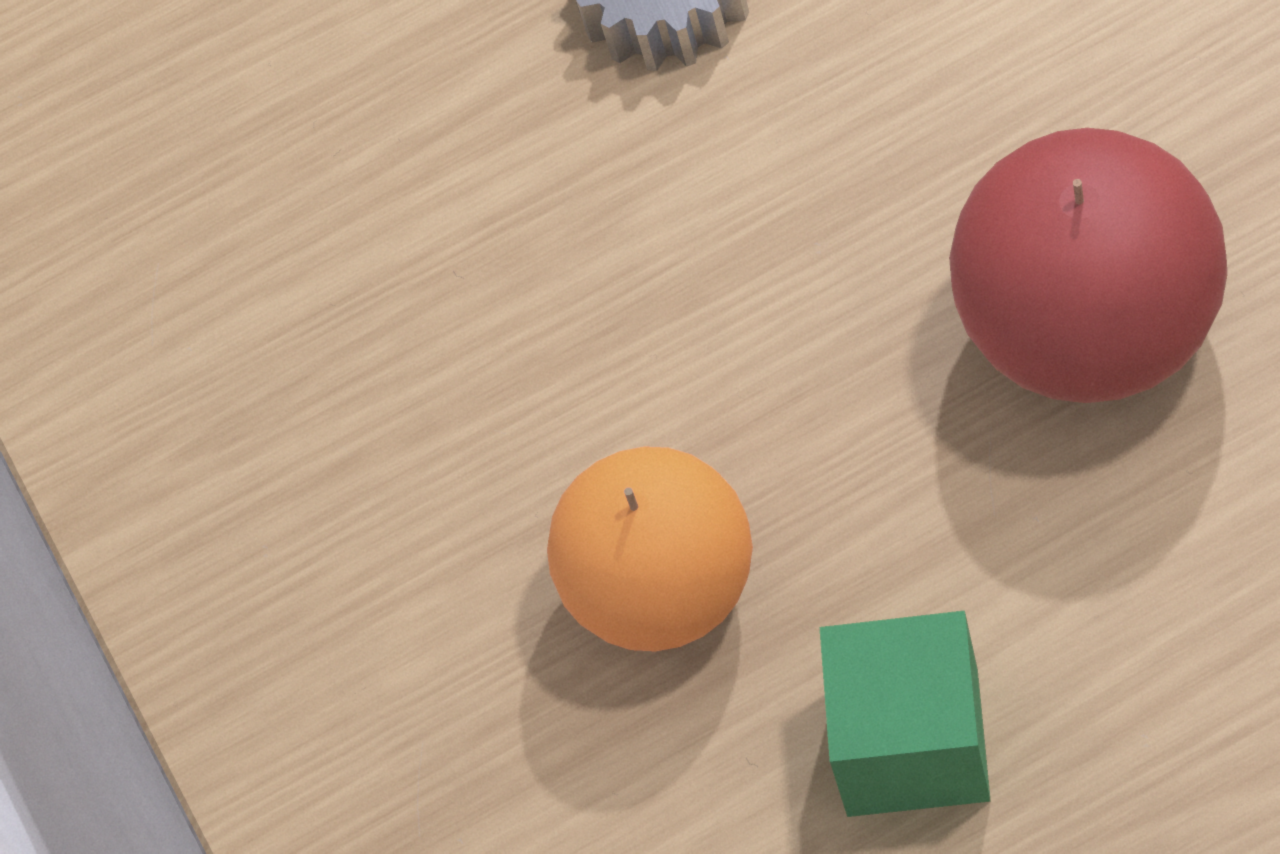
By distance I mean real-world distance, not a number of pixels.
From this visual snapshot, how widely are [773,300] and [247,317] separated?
0.17 meters

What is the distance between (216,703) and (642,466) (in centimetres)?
15.4

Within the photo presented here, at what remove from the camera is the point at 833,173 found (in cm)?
124.1

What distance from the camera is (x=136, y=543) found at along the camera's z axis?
1220 mm

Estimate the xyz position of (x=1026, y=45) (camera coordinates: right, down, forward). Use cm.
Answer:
(12.2, -12.0, 125.1)

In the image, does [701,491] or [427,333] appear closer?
[701,491]

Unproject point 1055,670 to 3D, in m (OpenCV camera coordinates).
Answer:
(0.121, 0.071, 1.150)

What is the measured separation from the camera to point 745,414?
120.6 cm

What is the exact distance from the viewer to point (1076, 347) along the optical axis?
1.14 m

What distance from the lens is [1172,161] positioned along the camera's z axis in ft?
3.78

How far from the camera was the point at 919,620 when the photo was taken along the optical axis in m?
1.12

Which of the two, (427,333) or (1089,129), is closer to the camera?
(1089,129)

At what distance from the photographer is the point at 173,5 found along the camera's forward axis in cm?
131.2

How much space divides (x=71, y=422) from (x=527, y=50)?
19.0 centimetres

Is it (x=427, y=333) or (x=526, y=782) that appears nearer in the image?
(x=526, y=782)

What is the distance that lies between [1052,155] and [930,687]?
6.34 inches

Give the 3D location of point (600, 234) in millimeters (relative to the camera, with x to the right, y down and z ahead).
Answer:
(-12, -60, 1244)

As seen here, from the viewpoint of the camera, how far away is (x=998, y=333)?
1147 millimetres

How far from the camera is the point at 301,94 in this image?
1.29 meters

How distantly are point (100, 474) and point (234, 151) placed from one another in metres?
0.12

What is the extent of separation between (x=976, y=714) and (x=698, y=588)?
0.09 m
